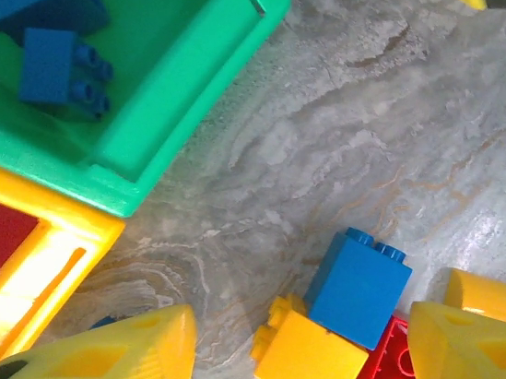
**Question:** If the gripper is at the image centre, which way, left or right, must it move in the image to reach the blue lego near x=358, y=283?
A: right B: left
**Answer:** A

**Question:** Suppose the image is mirrored across its vertical midline. Is the blue lego near x=358, y=283 then right or left of centre?
A: right B: left
**Answer:** B

